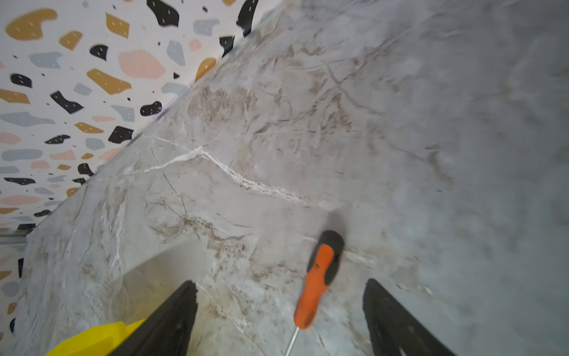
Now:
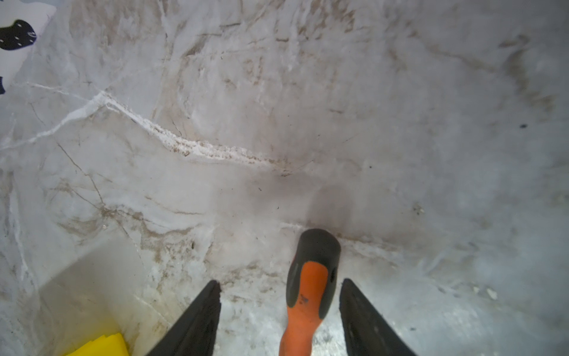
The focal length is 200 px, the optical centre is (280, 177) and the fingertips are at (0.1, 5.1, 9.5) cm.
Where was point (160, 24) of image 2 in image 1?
[243, 114]
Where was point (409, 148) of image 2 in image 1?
[379, 197]
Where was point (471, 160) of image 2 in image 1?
[413, 207]
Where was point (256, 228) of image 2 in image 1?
[286, 239]
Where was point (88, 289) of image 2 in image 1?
[161, 276]
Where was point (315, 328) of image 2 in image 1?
[321, 291]
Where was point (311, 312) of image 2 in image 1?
[320, 275]
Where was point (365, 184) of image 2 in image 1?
[354, 216]
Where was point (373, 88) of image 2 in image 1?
[360, 162]
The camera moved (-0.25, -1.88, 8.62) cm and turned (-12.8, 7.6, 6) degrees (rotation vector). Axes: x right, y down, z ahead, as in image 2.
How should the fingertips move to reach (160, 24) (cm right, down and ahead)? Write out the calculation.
In image 1: (243, 114)
Lens distortion: small
With the camera's turn undone = (243, 114) rotated by (12.8, -7.6, -6) degrees = (199, 63)
Parallax in x = 199 - 160 = 39 px
Pixels from centre = 199 - 280 = -81 px
Depth = (focal length * move right - pixels from centre * move ahead) / parallax = (200 * (-0.25) - (-81) * 8.62) / 39 = (-50 - (-698.22)) / 39 = 648.22 / 39 = 16.6 cm
Right of the camera: about -10.0 cm
Down from the camera: about -11.9 cm
From the fingertips = (right, down, depth) - fingertips = (-10.0, -11.9, 16.6) - (0.1, 5.1, 9.5) = (-10.1, -17.0, 7.1) cm
Between the fingers? no
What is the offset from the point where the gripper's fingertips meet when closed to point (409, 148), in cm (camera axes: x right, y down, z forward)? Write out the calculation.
In image 1: (379, 197)
Lens distortion: small
With the camera's turn undone = (379, 197) rotated by (12.8, -7.6, -6) degrees = (348, 144)
Parallax in x = 348 - 409 = -61 px
Pixels from centre = 348 - 280 = 68 px
Depth = (focal length * move right - pixels from centre * move ahead) / parallax = (200 * (-0.25) - 68 * 8.62) / (-61) = (-50 - 586.16) / (-61) = -636.16 / (-61) = 10.4 cm
Right of the camera = (x - centre x) * depth / focal length = (409 - 280) * 10.4 / 200 = 6.7 cm
Down from the camera = (y - centre y) * depth / focal length = (148 - 177) * 10.4 / 200 = -1.5 cm
From the fingertips = (right, down, depth) - fingertips = (6.7, -1.5, 10.4) - (0.1, 5.1, 9.5) = (6.6, -6.6, 0.9) cm
Between the fingers? no
